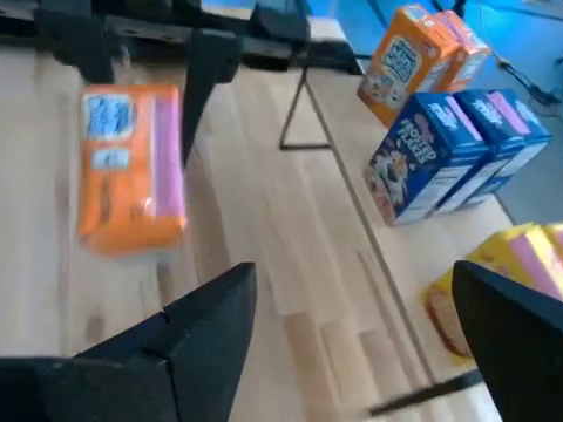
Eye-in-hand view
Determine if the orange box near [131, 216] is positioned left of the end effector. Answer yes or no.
yes

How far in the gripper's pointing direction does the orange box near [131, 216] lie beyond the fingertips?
45 millimeters

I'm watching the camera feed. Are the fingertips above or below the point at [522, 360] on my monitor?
above

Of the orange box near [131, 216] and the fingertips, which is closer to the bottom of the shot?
the fingertips

